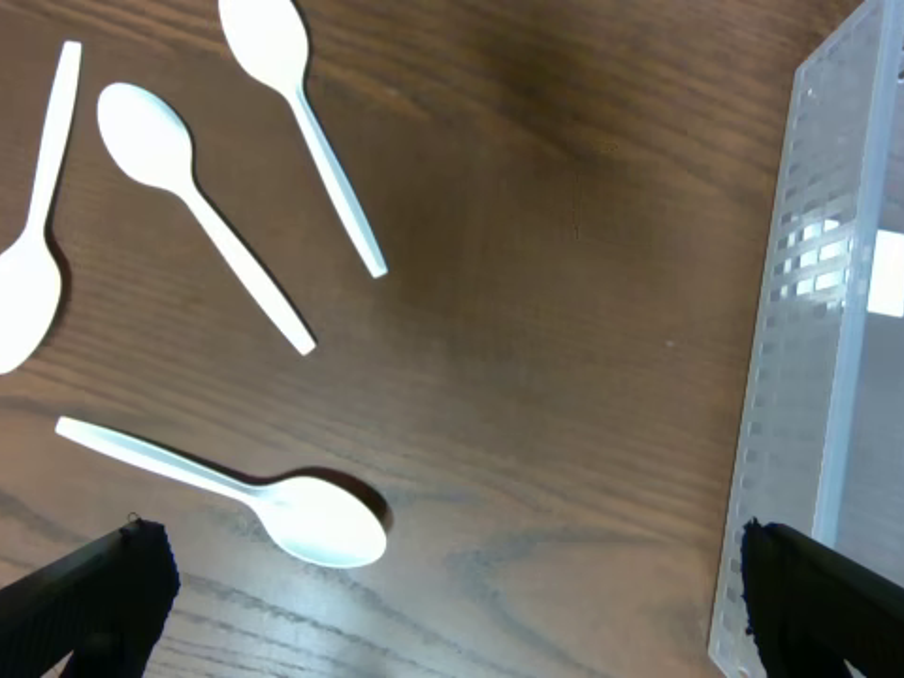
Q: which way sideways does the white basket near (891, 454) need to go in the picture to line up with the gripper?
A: left
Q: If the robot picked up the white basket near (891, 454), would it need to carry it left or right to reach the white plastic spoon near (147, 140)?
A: left
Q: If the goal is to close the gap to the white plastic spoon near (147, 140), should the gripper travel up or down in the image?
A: up
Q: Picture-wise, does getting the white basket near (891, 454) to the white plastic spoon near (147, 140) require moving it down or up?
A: up
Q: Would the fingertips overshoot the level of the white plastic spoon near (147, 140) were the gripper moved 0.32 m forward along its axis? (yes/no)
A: yes
